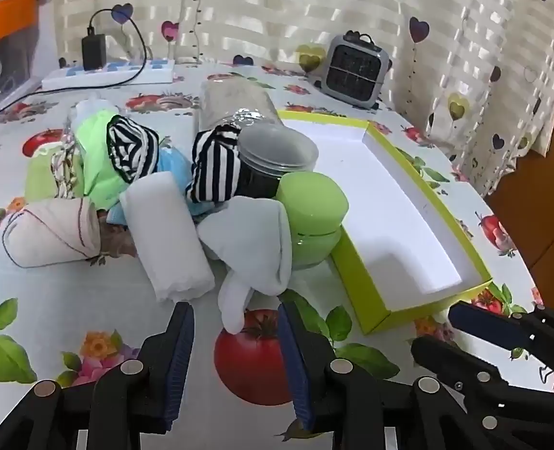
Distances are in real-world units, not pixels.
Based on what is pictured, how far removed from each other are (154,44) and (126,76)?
0.501 ft

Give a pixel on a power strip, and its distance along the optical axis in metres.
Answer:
[109,72], 0.411 metres

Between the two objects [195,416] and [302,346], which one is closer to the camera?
[302,346]

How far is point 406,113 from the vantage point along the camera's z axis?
69.2 cm

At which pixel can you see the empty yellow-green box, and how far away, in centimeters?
(374, 297), 19.1 centimeters

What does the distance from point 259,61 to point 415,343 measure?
2.100 ft

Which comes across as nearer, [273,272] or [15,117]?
[273,272]

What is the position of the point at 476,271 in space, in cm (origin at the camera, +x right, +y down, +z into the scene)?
(20.4, 4.4, 24.9)

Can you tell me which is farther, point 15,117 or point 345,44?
point 345,44

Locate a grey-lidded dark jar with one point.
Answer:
[275,157]

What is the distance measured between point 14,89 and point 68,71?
6.08 inches

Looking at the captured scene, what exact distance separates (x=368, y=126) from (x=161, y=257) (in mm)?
351

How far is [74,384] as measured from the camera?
0.127 meters

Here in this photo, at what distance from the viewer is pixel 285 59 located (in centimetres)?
60.8

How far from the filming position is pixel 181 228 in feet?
0.648

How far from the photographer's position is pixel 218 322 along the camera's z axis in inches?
7.27

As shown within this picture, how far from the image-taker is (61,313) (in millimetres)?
155

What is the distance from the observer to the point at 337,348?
190 mm

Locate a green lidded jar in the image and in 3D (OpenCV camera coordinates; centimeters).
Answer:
[314,215], at (2.4, -0.6, 19.2)

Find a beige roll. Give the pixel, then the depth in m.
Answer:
(56,234), 0.156 m

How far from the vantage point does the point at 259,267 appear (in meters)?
0.179

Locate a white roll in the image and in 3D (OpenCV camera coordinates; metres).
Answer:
[172, 234], at (-0.071, 0.006, 0.192)

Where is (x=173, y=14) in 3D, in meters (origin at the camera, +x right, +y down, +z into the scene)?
(-0.192, -0.436, 0.470)
